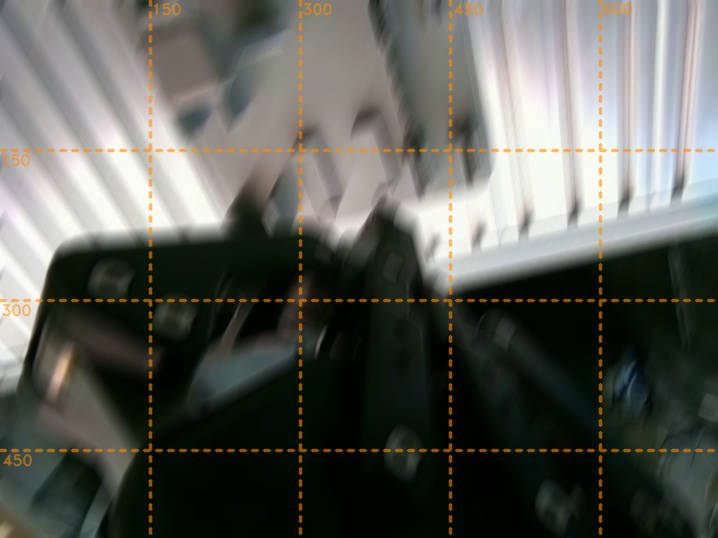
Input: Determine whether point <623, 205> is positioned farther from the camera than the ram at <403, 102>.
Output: Yes
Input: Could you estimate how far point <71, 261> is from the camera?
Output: 0.074 m
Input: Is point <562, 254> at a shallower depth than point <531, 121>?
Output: No
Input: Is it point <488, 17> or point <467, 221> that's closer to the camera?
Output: Point <488, 17>
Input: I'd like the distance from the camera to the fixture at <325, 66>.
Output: 0.304 m
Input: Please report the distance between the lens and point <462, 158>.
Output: 0.311 m
